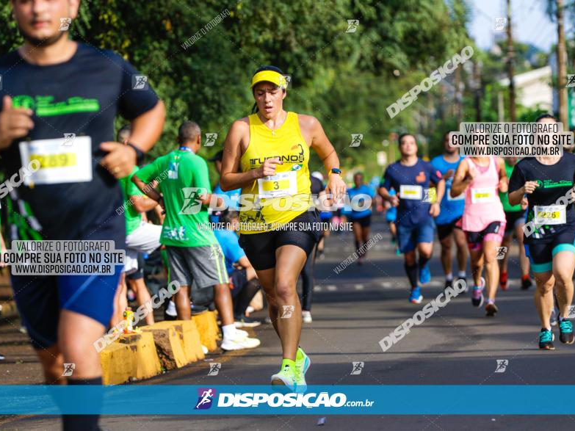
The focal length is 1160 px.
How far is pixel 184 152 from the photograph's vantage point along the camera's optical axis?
10833 millimetres

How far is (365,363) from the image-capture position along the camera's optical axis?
9.52m

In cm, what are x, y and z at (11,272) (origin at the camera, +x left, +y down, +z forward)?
(118, 24, 496)

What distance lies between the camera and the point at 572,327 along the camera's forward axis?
418 inches

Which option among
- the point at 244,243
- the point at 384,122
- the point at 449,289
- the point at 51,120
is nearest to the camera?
the point at 51,120

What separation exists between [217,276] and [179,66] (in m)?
6.81

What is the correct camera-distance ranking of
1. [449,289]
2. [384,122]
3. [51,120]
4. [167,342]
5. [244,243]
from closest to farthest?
1. [51,120]
2. [244,243]
3. [167,342]
4. [449,289]
5. [384,122]

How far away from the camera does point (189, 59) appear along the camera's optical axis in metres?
17.0

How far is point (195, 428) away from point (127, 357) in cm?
251

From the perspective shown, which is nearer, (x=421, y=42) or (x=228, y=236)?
(x=228, y=236)

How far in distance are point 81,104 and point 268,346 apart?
6876 millimetres

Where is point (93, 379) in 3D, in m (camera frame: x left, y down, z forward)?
(0.77, 0.65, 4.59)

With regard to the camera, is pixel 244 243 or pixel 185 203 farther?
pixel 185 203

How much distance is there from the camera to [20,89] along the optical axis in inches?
184

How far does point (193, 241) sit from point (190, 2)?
5927 mm

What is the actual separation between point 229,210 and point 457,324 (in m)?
2.83

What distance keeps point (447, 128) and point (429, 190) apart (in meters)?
45.3

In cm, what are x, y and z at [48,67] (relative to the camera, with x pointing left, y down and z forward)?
(98, -60, 472)

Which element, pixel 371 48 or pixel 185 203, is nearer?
pixel 185 203

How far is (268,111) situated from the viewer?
7.89m

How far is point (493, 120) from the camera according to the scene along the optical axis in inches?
2029

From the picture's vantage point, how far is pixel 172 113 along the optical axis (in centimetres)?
1721

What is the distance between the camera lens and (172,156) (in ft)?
35.7
